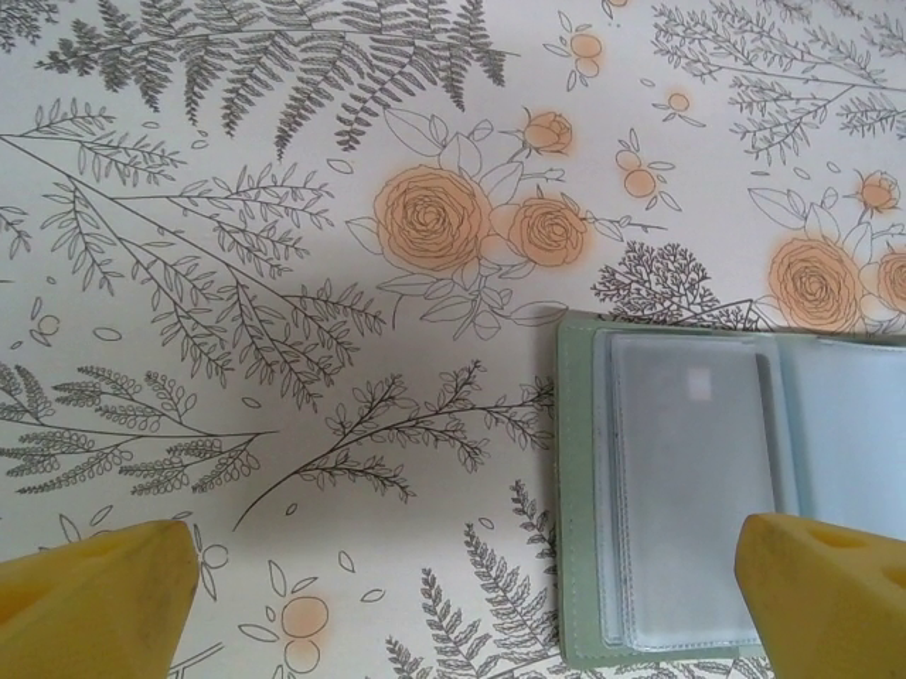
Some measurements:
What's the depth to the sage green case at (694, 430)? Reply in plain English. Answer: Maybe 0.175 metres.
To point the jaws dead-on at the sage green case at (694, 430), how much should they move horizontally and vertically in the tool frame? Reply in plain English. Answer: Move the gripper 0.073 metres right and 0.031 metres down.
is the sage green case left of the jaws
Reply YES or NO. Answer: NO
